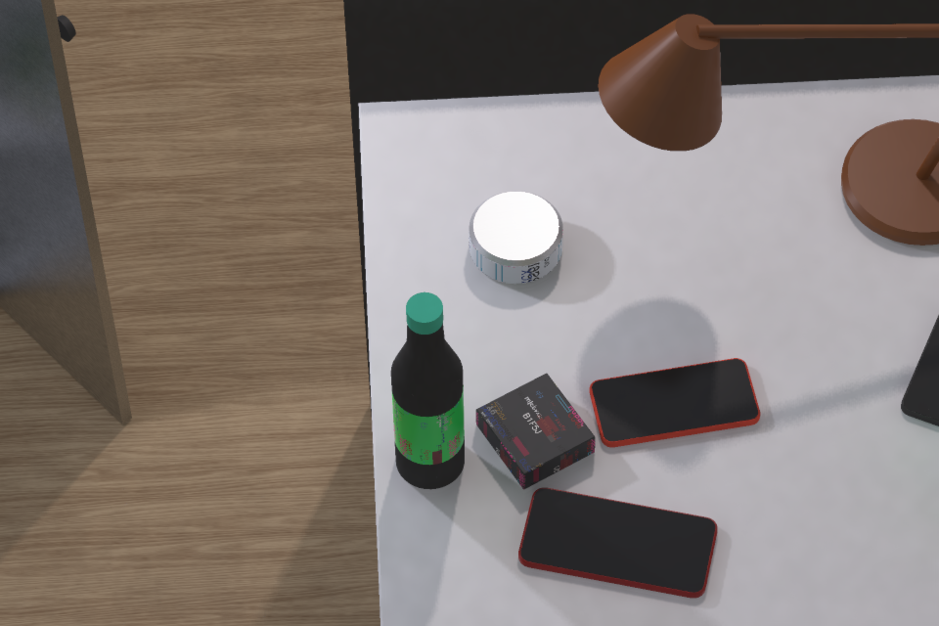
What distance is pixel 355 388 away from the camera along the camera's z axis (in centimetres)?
350.9

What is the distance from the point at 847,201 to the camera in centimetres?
275.5

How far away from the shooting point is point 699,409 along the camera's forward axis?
8.625 feet

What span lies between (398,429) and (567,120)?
0.426 meters

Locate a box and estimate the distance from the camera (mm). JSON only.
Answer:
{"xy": [535, 430], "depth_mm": 2597}

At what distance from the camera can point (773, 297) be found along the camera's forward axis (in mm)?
2706

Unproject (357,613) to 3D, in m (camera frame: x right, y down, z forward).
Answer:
(-0.124, 0.334, 3.338)

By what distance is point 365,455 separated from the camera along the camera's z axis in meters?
3.457

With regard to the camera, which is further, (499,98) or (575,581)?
(499,98)

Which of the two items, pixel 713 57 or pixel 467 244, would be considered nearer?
pixel 713 57

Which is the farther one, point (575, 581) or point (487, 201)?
point (487, 201)

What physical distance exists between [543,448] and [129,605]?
0.904m

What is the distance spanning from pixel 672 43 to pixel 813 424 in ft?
1.185

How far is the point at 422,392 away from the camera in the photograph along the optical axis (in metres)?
2.476

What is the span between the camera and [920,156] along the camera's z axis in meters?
2.774

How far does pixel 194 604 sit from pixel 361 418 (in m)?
0.305

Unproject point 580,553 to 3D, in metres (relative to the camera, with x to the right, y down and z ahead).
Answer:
(0.094, 0.203, 2.547)

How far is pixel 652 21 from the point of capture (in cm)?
293.3

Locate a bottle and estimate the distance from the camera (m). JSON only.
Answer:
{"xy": [427, 399], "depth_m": 2.480}
